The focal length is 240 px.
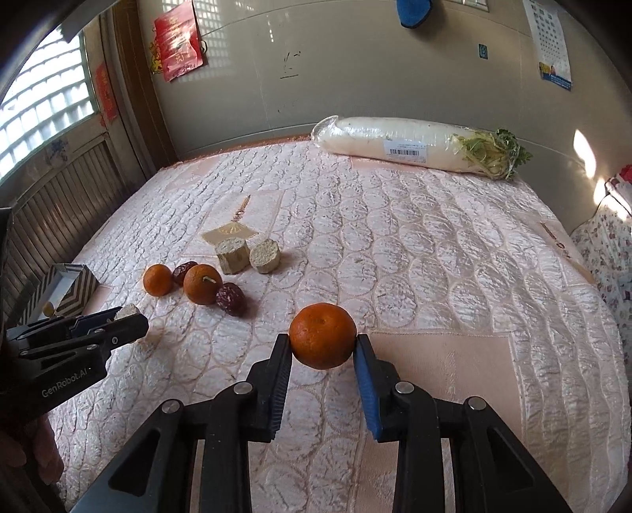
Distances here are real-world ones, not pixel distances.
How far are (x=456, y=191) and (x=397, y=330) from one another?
208 mm

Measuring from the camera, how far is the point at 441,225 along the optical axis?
21.1cm

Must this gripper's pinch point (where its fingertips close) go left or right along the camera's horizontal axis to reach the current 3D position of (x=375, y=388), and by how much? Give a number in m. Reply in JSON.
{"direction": "right", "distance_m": 0.019}

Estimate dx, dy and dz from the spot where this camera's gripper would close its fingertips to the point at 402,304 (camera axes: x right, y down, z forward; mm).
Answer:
(58, -20, 34)

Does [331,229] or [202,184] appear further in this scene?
[202,184]

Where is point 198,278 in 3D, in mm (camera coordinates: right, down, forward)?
(-91, -1, 171)

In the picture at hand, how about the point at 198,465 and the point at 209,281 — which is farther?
the point at 209,281

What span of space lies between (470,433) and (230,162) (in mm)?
521

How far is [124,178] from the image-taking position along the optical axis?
529 mm

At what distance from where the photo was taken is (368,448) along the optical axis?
0.338ft

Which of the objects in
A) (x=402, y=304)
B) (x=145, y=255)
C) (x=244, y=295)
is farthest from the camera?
(x=145, y=255)

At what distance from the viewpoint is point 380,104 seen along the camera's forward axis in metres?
0.530

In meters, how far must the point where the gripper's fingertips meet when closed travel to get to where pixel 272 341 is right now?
0.043

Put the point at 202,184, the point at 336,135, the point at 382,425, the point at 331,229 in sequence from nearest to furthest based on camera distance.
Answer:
the point at 382,425, the point at 331,229, the point at 336,135, the point at 202,184

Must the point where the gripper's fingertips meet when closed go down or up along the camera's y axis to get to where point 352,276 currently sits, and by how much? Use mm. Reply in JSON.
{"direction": "up", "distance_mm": 39}

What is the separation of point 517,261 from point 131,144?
3.128ft

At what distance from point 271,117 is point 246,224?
54.2 centimetres

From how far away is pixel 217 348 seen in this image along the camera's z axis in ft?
0.520

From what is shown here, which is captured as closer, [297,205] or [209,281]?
[209,281]

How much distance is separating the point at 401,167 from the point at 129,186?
768 mm

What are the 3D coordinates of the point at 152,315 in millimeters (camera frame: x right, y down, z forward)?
(-152, 32, 186)

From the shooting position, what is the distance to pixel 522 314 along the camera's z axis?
132mm

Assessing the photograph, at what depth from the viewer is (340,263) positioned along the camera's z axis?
19.8 centimetres

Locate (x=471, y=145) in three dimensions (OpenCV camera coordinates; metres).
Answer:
(0.198, -0.175, 0.233)

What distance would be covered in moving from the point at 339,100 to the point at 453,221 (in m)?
0.553

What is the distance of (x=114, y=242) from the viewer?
30.6cm

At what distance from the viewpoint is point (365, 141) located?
0.301 metres
